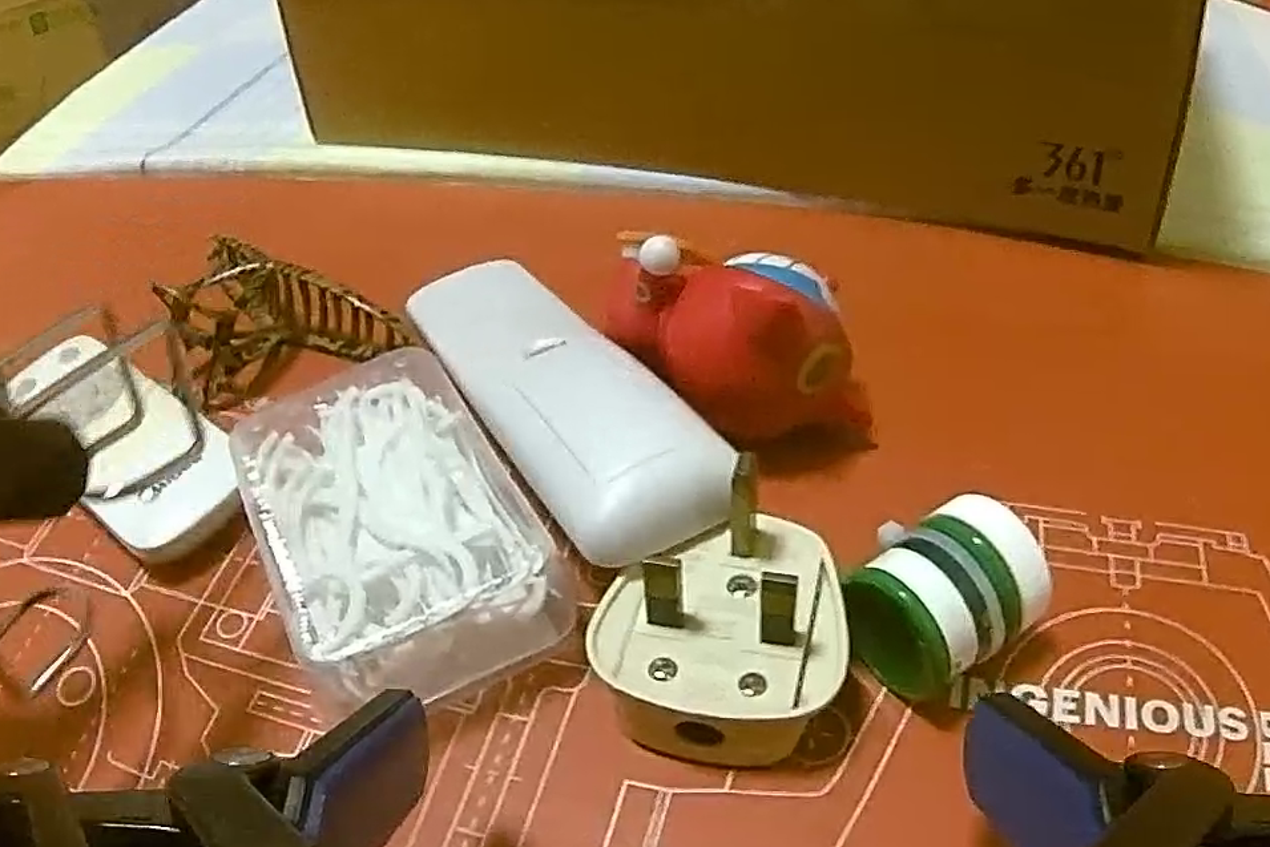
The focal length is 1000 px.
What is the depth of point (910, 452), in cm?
24.5
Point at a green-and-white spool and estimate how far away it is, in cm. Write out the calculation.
Pixel: (960, 583)
Edge pixels: (894, 528), (990, 657)
Size in pixels = √((990 - 894)² + (657 - 528)²) = 161 px
Actual size ≈ 3.1 cm
Depth = focal length · actual size / size in pixels = 1000 · 3.1 / 161 = 19.3 cm
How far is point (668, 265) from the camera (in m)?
0.23
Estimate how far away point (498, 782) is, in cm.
18.5
